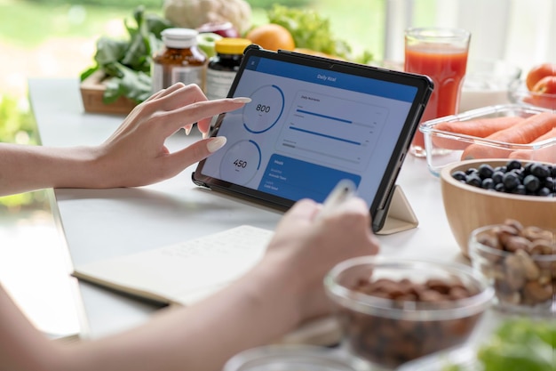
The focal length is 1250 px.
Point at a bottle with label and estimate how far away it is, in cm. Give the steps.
Location: (178, 60)
Edge pixels: (166, 87), (190, 28)
Apparent size = sqrt((190 - 166)^2 + (87 - 28)^2) = 64 px
True size ≈ 8.2 cm
Depth = focal length * true size / apparent size = 1250 * 8.2 / 64 = 160.2 cm
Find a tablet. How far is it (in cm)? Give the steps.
Location: (314, 131)
Edge pixels: (199, 163), (421, 113)
Apparent size = sqrt((421 - 199)^2 + (163 - 113)^2) = 228 px
True size ≈ 23.7 cm
Depth = focal length * true size / apparent size = 1250 * 23.7 / 228 = 129.9 cm
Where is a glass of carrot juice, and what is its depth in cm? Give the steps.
Location: (440, 68)
Edge pixels: (432, 154), (440, 28)
Apparent size = sqrt((440 - 432)^2 + (154 - 28)^2) = 126 px
True size ≈ 15.4 cm
Depth = focal length * true size / apparent size = 1250 * 15.4 / 126 = 152.8 cm
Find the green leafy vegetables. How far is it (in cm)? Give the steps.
Location: (313, 32)
Edge pixels: (271, 9), (368, 62)
Apparent size = sqrt((368 - 271)^2 + (62 - 9)^2) = 111 px
True size ≈ 16.3 cm
Depth = focal length * true size / apparent size = 1250 * 16.3 / 111 = 183.6 cm
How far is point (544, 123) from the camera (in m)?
1.447
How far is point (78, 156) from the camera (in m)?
1.352
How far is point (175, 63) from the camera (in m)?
1.604
